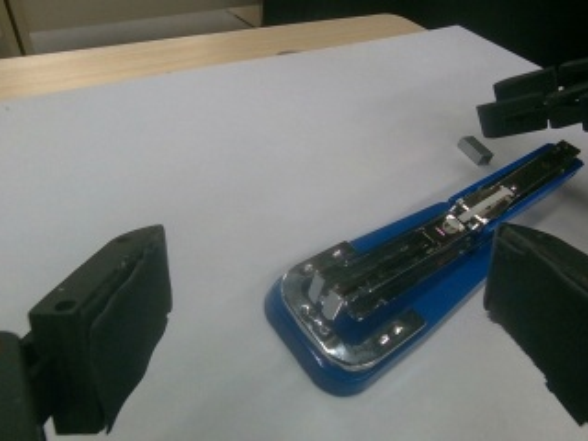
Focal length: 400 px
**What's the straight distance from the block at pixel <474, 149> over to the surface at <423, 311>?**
166 millimeters.

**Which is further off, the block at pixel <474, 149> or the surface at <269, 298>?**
The block at pixel <474, 149>.

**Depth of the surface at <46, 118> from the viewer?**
242 millimeters.

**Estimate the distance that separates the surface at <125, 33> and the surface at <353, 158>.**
1395 millimeters.

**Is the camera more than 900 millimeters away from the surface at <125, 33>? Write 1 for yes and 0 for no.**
1

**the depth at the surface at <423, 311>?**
180 millimeters.

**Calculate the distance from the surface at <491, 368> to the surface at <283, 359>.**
94 millimeters.

